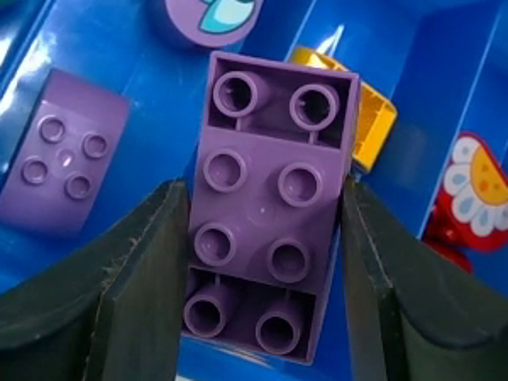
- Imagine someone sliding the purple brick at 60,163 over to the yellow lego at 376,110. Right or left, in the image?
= right
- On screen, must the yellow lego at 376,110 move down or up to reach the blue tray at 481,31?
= up
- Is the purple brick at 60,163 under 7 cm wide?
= Yes
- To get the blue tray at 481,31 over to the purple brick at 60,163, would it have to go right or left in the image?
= left
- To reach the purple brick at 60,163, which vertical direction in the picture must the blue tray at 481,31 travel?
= down
